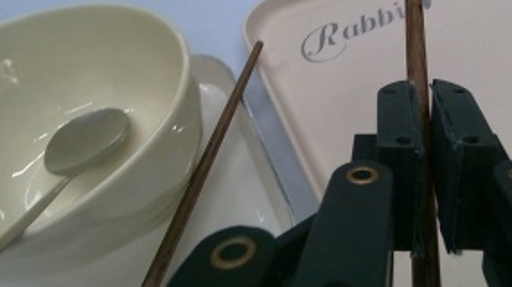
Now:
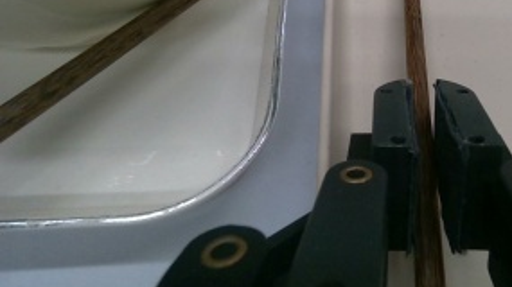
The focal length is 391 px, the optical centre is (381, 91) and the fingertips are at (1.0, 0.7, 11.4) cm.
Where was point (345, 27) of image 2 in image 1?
[303, 135]
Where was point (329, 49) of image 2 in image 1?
[300, 152]
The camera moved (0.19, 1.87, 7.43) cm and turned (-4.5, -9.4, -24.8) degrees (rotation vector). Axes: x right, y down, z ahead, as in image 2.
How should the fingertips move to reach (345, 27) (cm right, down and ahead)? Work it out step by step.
Same point in image 1: (303, 135)
Lens distortion: small
Corrected for the turn = (303, 135) rotated by (4.5, 9.4, 24.8) degrees = (362, 82)
Shift in y = 82 - 27 = 55 px
Pixels from centre = 82 - 91 = -9 px
Depth = (focal length * move down - pixels from centre * move ahead) / shift = (391 * 1.87 - (-9) * 7.43) / 55 = (731.17 - (-66.87)) / 55 = 798.04 / 55 = 14.5 cm
Right of the camera = (x - centre x) * depth / focal length = (345 - 381) * 14.5 / 391 = -1.3 cm
Down from the camera = (y - centre y) * depth / focal length = (27 - 91) * 14.5 / 391 = -2.4 cm
From the fingertips = (right, down, depth) - fingertips = (-1.3, -2.4, 14.5) - (1.0, 0.7, 11.4) = (-2.3, -3.1, 3.1) cm
Between the fingers? no
